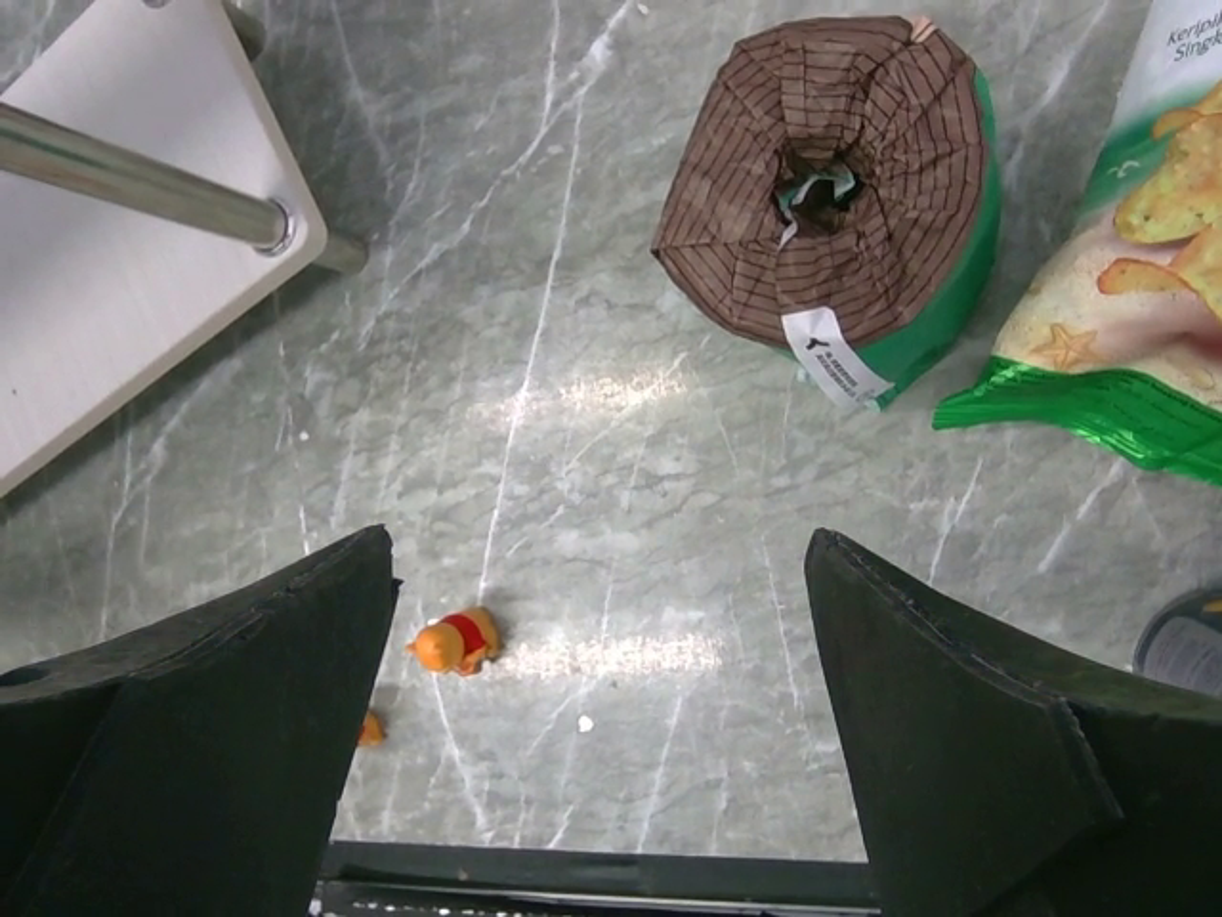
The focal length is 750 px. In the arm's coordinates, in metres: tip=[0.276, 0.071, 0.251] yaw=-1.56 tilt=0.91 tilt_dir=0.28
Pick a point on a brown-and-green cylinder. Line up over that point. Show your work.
Brown-and-green cylinder: pixel (831, 191)
Spot straight below the gripper: (777, 485)
Gap right in the picture: about 0.032 m
Gap up in the picture: about 0.116 m
Picture right, in the arm's axes = (cos(yaw), sin(yaw)) = (cos(-1.56), sin(-1.56)) = (0.011, -1.000)
Picture up, in the arm's axes = (-sin(yaw), cos(yaw)) = (1.000, 0.011)
Move = gap right * picture right + gap up * picture up = 0.032 * (0.011, -1.000) + 0.116 * (1.000, 0.011) = (0.116, -0.031) m
Target = tip + move = (0.276, 0.071) + (0.116, -0.031) = (0.392, 0.040) m
Length of the move = sqrt(0.116^2 + (-0.031)^2) = 0.120 m
Lined up before the move (within 0.02 m)? 0.120 >= 0.02, so no
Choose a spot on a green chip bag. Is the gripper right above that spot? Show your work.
Green chip bag: pixel (1127, 287)
Spot straight below the gripper: (777, 485)
Gap right in the picture: about 0.132 m
Gap up in the picture: about 0.076 m
Picture right, in the arm's axes = (cos(yaw), sin(yaw)) = (cos(-1.56), sin(-1.56)) = (0.011, -1.000)
Picture up, in the arm's axes = (-sin(yaw), cos(yaw)) = (1.000, 0.011)
Move = gap right * picture right + gap up * picture up = 0.132 * (0.011, -1.000) + 0.076 * (1.000, 0.011) = (0.077, -0.131) m
Target = tip + move = (0.276, 0.071) + (0.077, -0.131) = (0.353, -0.060) m
Length of the move = sqrt(0.077^2 + (-0.131)^2) = 0.152 m
Lined up (within 0.02 m)? 0.152 >= 0.02, so no
